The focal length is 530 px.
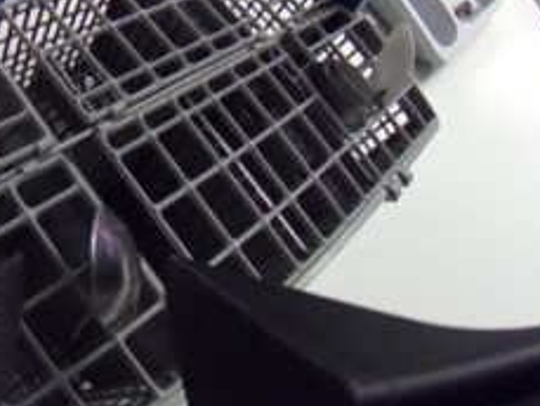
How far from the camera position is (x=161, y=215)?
0.146 meters

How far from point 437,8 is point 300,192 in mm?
419

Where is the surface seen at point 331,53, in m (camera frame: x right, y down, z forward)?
(0.027, -0.060, 0.216)

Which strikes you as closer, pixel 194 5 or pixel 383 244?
pixel 194 5

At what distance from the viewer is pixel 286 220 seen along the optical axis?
17.4 cm

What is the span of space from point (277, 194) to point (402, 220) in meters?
0.231

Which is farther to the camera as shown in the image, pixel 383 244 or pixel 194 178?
pixel 383 244

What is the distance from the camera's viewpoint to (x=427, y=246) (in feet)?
1.284

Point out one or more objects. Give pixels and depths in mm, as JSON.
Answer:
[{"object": "cutlery basket", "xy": [272, 135], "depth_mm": 181}]

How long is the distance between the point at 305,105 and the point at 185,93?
0.167ft

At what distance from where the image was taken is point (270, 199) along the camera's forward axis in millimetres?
173

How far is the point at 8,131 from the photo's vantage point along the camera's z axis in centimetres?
12.9

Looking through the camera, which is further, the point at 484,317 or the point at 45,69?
the point at 484,317

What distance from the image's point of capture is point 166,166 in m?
0.153

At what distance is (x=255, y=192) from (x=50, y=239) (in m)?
0.069

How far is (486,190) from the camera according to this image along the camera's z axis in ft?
1.543

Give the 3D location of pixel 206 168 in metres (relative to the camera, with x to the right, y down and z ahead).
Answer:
(-0.019, -0.010, 0.162)

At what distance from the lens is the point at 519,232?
1.576 feet
